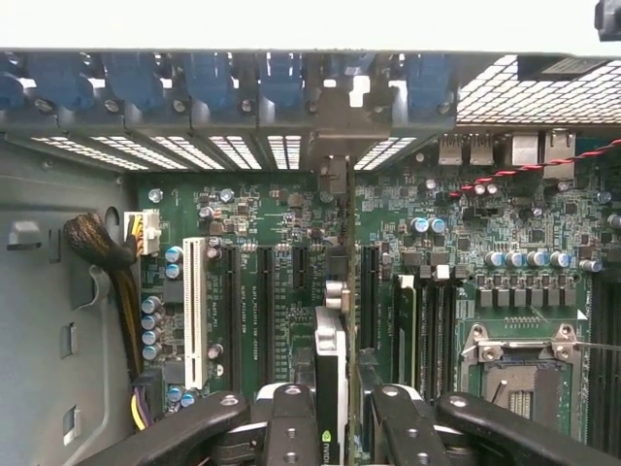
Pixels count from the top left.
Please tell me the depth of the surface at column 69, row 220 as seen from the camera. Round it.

Around 16 centimeters.

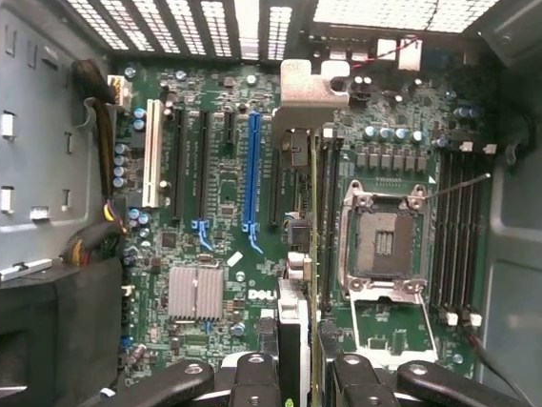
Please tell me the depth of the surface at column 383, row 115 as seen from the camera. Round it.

Around 32 centimeters.

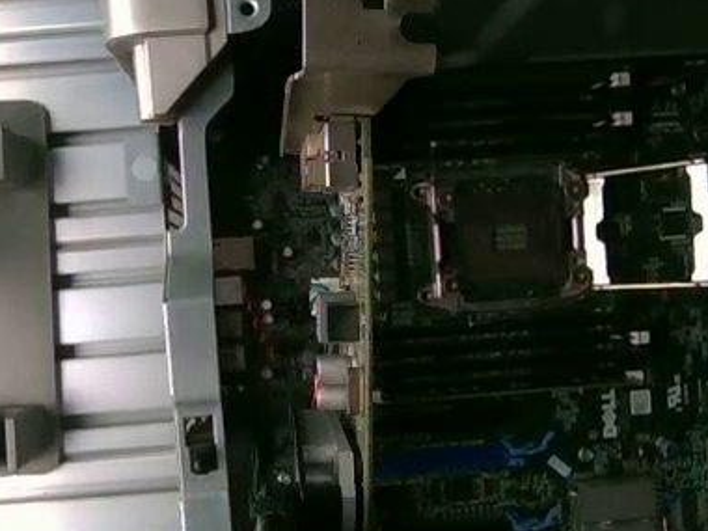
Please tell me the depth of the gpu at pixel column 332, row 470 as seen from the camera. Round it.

Around 15 centimeters.

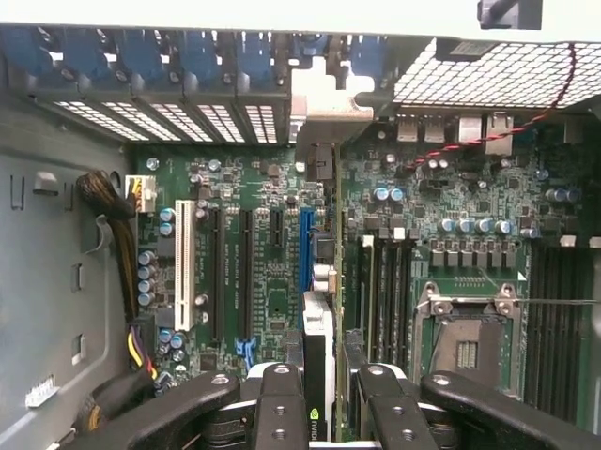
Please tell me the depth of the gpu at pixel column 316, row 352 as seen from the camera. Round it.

Around 13 centimeters.

